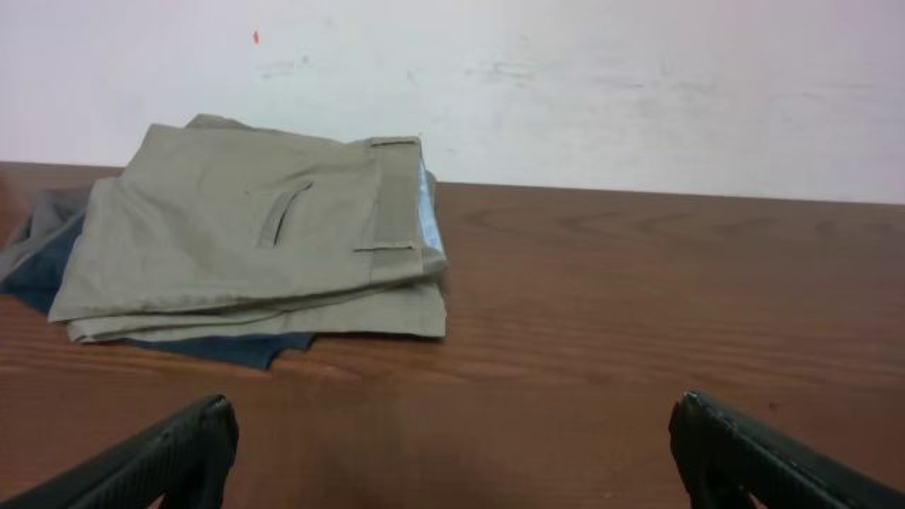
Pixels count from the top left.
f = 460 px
In this image, the depth of the dark fabric at (x=33, y=282) is roughly 36.0 centimetres.
